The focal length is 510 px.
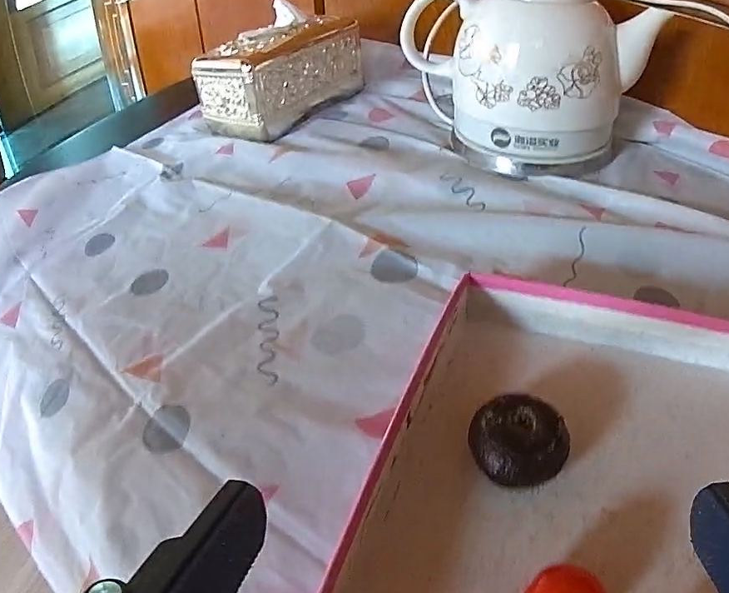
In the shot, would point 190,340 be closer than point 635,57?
Yes

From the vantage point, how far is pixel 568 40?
1.065 ft

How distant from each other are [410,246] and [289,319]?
0.093 metres

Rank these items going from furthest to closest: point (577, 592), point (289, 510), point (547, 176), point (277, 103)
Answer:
point (277, 103) > point (547, 176) > point (289, 510) > point (577, 592)

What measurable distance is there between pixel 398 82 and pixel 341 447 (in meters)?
0.472

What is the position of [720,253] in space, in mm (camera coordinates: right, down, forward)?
(224, -32, 269)

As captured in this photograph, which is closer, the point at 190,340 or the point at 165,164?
the point at 190,340

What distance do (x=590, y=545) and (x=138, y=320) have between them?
293mm

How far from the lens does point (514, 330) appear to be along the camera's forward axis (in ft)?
0.859

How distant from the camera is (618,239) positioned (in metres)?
0.295

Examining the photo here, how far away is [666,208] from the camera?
306 millimetres

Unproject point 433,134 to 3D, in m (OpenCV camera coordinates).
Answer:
(0.061, -0.153, 0.463)

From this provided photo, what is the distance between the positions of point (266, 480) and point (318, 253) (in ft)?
0.532

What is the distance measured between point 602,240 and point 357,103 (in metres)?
0.346

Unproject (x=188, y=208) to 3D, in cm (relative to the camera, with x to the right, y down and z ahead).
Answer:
(-15.5, -7.6, 42.3)

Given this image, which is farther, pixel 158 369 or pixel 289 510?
pixel 158 369

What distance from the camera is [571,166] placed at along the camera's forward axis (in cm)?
38.6

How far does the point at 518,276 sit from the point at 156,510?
9.50 inches

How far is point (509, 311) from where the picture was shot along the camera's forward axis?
0.856 ft

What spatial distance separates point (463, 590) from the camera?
6.56 inches

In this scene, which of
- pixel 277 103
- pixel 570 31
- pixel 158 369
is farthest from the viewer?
pixel 277 103

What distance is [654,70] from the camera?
1.320 ft

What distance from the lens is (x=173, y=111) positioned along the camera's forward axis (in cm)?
65.1
